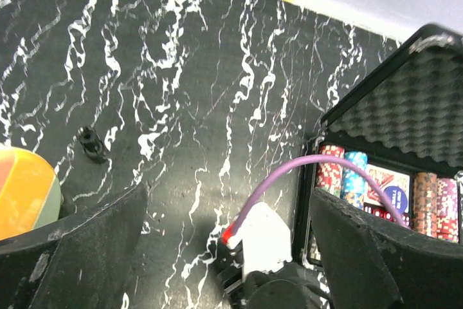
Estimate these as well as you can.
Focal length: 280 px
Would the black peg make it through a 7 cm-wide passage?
Yes.
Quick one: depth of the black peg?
34.4 cm.
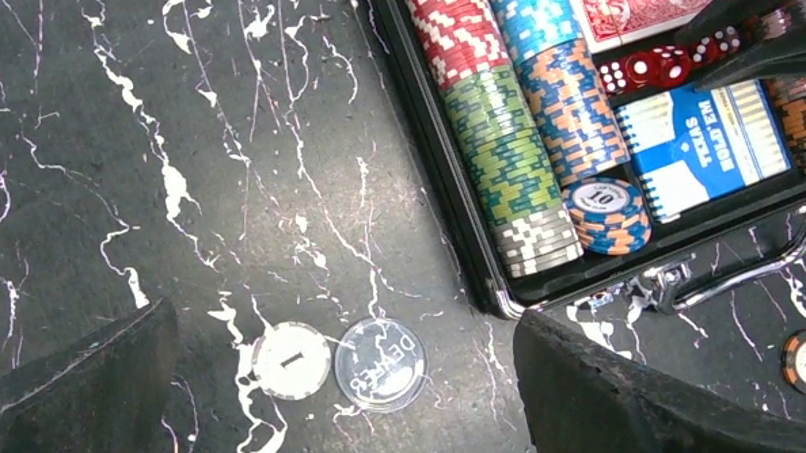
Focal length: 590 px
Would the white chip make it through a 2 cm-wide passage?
No.
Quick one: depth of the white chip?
30.2 cm.
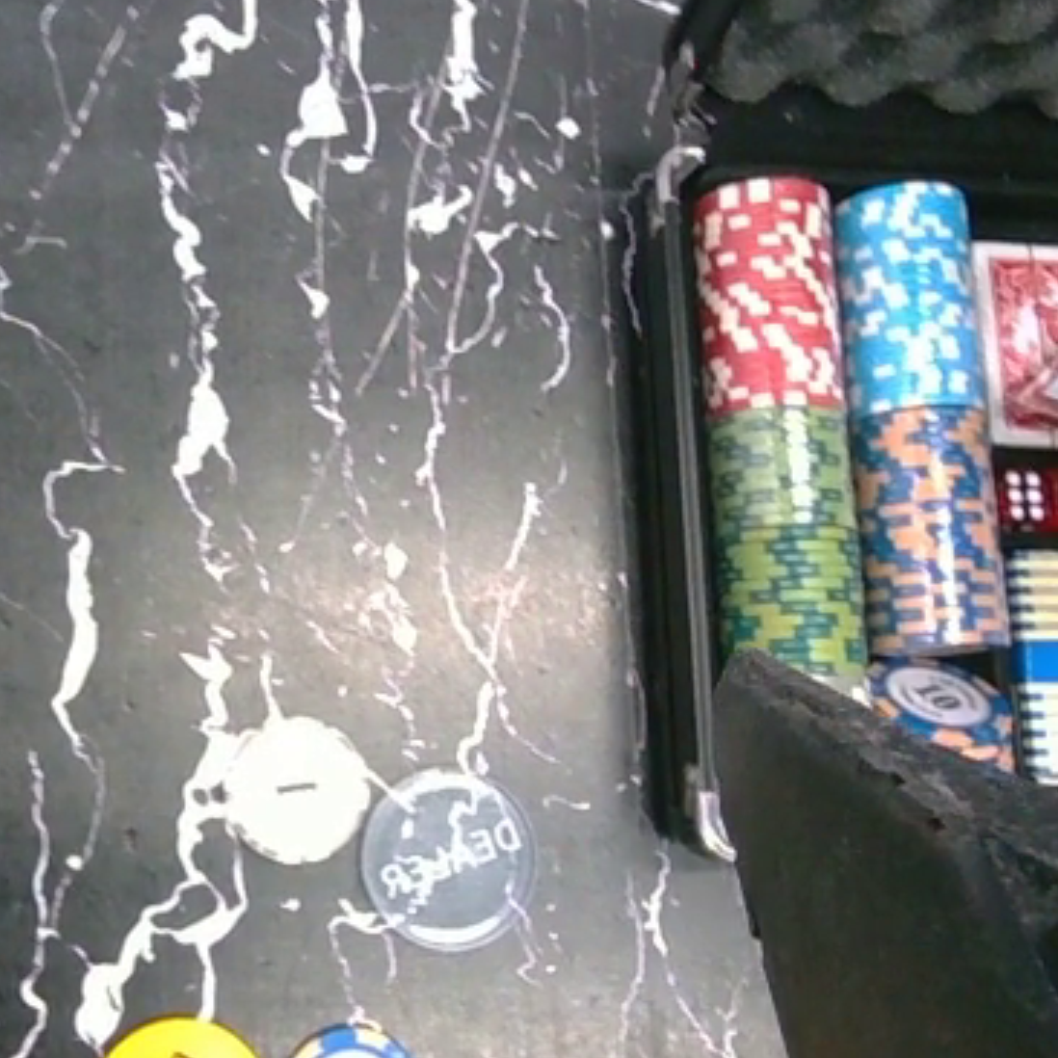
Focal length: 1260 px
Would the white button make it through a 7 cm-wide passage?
Yes.
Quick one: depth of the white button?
34.8 cm.
